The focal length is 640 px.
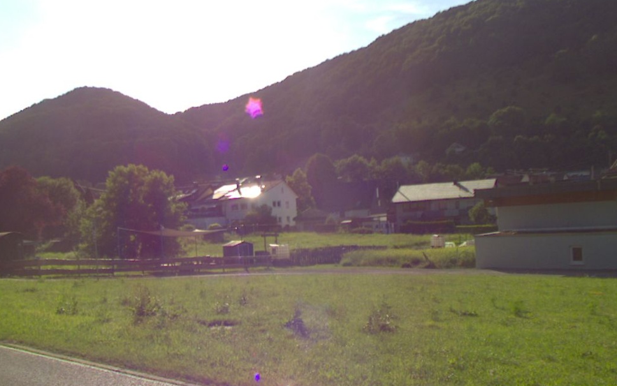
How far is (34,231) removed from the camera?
7085 centimetres

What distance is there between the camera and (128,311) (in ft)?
40.9

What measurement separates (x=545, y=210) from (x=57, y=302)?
30.9 metres

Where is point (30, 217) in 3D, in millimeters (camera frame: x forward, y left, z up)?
(69583, 31898, -2667)

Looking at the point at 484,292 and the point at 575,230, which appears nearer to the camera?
the point at 484,292

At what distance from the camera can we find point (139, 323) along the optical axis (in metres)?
11.2

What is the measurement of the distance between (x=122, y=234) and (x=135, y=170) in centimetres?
798

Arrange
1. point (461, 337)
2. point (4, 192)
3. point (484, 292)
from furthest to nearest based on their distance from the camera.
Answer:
point (4, 192)
point (484, 292)
point (461, 337)

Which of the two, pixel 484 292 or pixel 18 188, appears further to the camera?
pixel 18 188

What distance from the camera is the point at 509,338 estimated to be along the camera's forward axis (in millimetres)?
10840

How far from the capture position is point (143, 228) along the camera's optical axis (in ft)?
185

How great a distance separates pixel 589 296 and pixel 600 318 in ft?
17.2

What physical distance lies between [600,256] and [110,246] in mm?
39835

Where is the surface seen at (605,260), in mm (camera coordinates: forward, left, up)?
(35206, -15271, -3476)

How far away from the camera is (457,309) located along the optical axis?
1679cm

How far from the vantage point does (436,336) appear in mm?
10712

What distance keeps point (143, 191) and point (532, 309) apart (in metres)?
49.9

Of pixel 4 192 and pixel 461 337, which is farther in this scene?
pixel 4 192

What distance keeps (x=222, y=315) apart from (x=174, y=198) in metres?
51.5

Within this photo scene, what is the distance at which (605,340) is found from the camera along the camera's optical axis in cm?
1068

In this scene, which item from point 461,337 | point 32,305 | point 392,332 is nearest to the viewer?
point 461,337

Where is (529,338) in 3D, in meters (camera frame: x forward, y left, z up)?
(11.07, -3.64, -2.36)

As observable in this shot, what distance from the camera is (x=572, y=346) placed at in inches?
385
